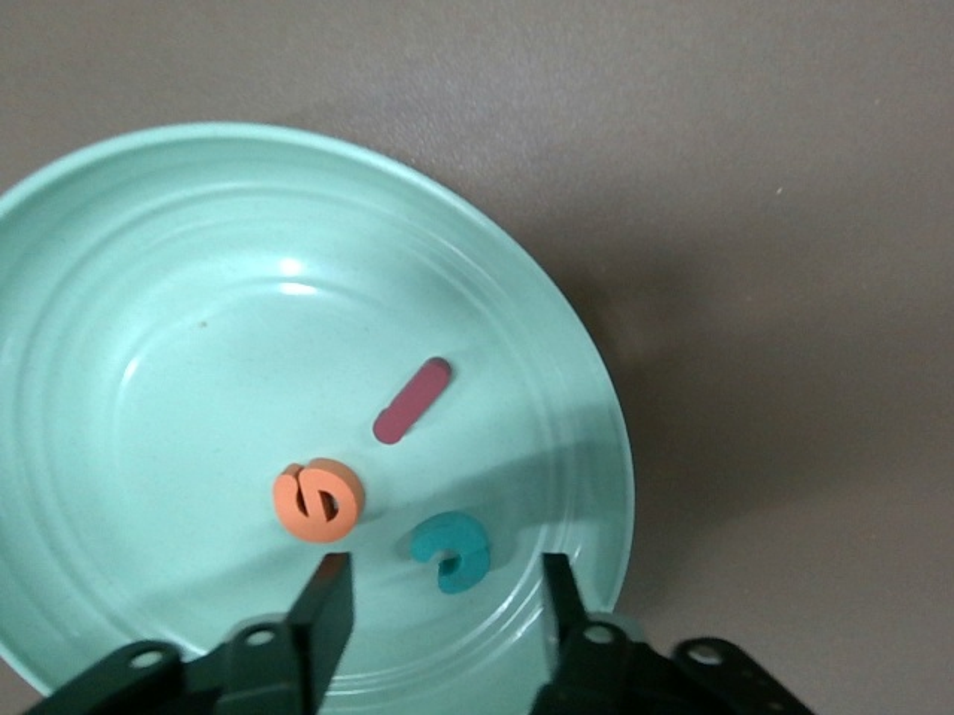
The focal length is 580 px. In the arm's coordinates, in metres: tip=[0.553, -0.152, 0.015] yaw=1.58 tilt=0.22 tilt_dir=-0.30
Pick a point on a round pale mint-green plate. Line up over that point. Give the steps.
Round pale mint-green plate: at (133, 239)
Spot straight below the gripper: (448, 564)
Gap right in the picture ≈ -0.081 m
Gap up in the picture ≈ 0.097 m
Picture right, in the arm's axes = (cos(yaw), sin(yaw)) = (cos(1.58), sin(1.58)) = (-0.009, 1.000)
Picture up, in the arm's axes = (-sin(yaw), cos(yaw)) = (-1.000, -0.009)
Move = gap right × picture right + gap up × picture up = -0.081 × (-0.009, 1.000) + 0.097 × (-1.000, -0.009) = (-0.096, -0.082) m
New position = tip + move = (0.553, -0.152) + (-0.096, -0.082) = (0.457, -0.234) m
Distance to move = √((-0.096)² + (-0.082)²) = 0.126 m
Lined up already (within 0.02 m)? 0.126 ≥ 0.02, so no
